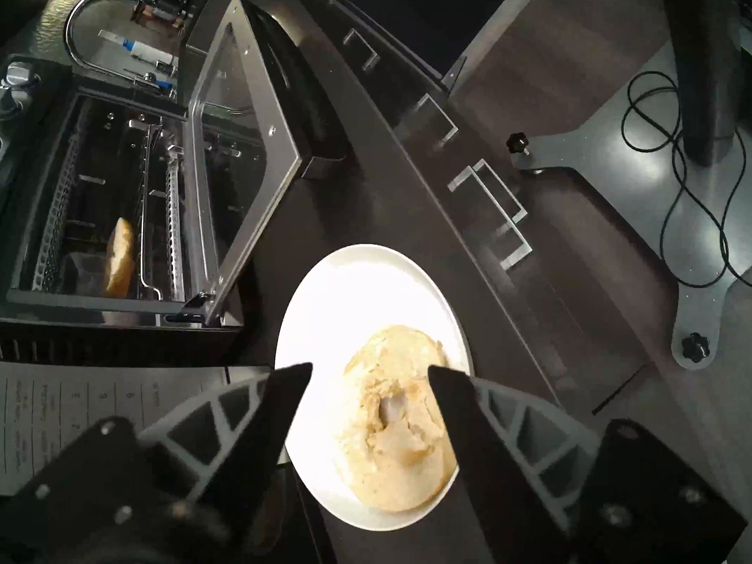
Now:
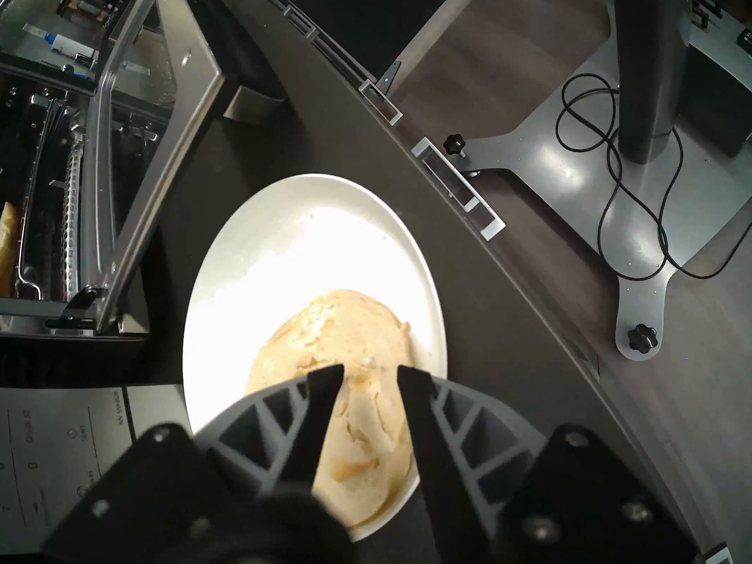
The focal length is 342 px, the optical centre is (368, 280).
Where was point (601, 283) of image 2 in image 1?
[663, 288]
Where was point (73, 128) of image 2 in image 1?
[169, 148]
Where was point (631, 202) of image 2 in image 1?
[694, 206]
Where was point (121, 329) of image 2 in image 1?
[223, 323]
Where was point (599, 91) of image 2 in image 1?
[664, 90]
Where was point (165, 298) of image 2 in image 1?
[253, 297]
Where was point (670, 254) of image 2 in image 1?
[730, 262]
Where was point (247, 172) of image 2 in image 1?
[318, 203]
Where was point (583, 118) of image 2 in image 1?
[649, 117]
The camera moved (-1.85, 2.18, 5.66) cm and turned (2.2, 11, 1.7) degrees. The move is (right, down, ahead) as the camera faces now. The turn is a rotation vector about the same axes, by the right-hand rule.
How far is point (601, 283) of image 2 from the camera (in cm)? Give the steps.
Same point in image 1: (663, 288)
Lens distortion: too large to triangulate
Depth by eye ≈ 77.9 cm
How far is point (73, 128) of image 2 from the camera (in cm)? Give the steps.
Same point in image 1: (169, 148)
Lens distortion: too large to triangulate
Depth by eye ≈ 36.3 cm
